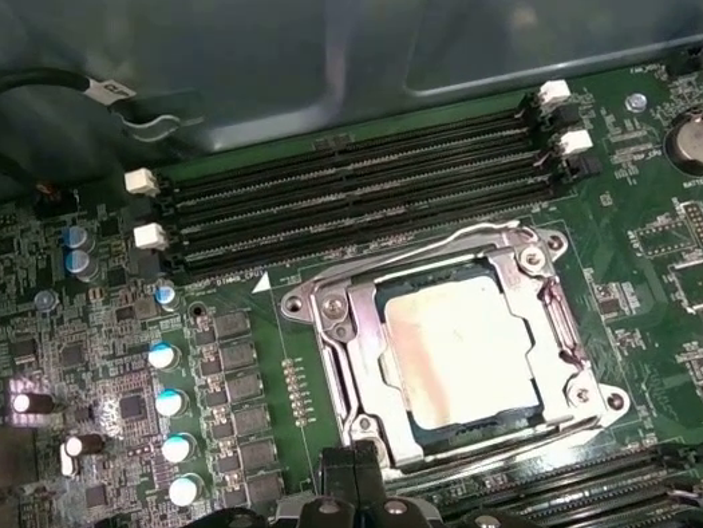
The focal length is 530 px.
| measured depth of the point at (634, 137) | 0.21 m |
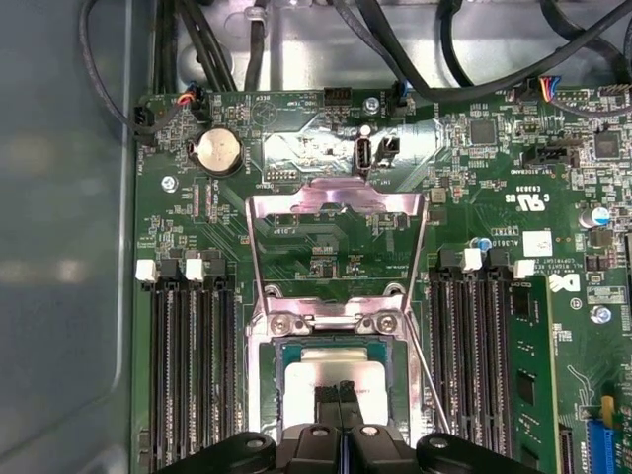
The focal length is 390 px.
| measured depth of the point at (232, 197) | 0.18 m |
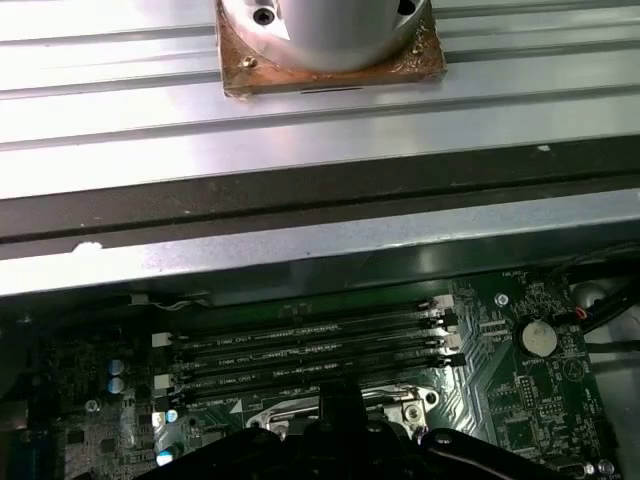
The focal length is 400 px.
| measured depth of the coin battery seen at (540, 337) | 0.22 m |
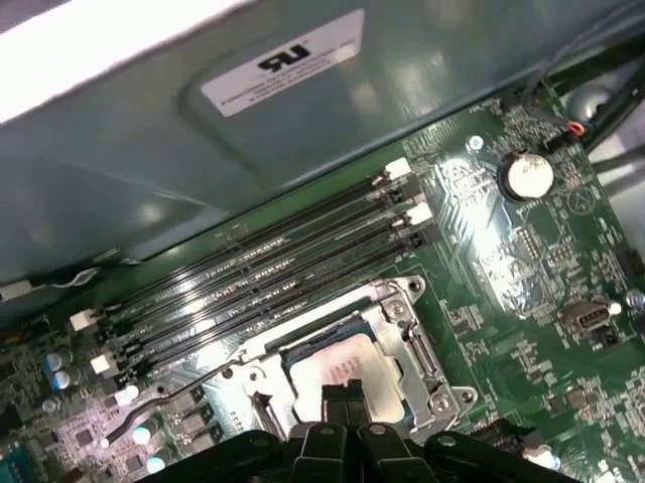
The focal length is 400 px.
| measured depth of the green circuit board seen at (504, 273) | 0.18 m |
